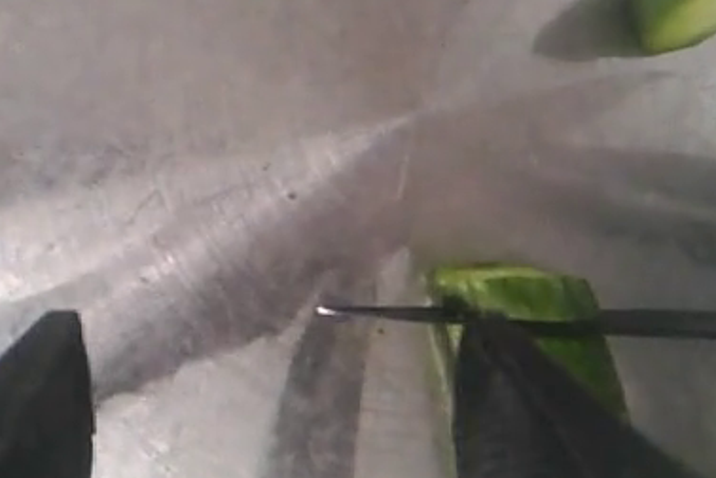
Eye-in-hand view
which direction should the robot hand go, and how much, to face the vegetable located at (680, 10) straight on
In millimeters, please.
About 72 millimetres right and 34 millimetres up.
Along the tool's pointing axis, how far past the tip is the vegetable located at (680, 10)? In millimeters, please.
Around 61 millimetres to go.
